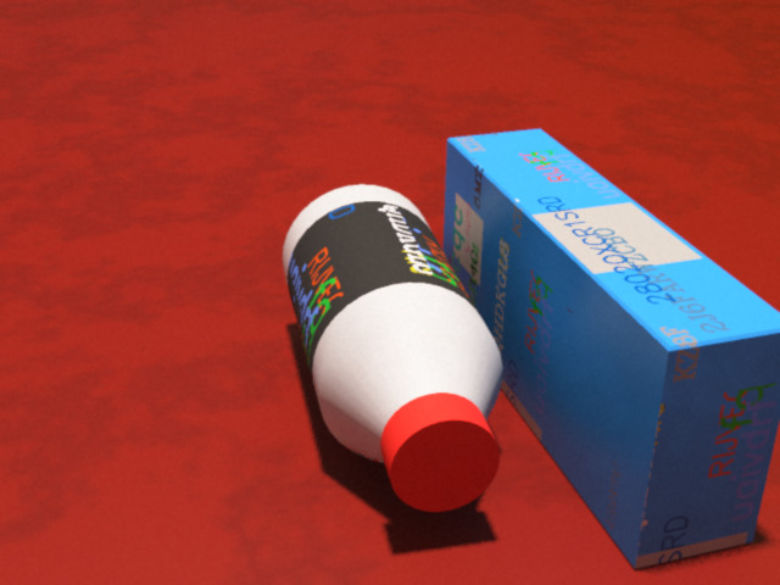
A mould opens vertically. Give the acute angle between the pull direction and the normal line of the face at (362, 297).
About 27 degrees
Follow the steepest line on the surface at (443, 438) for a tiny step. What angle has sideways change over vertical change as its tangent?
About 0 degrees
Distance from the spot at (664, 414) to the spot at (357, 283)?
About 10 centimetres
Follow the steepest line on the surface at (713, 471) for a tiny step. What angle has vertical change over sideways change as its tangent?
About 90 degrees
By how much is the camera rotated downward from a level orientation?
About 28 degrees
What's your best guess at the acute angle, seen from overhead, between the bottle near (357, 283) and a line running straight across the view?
About 78 degrees
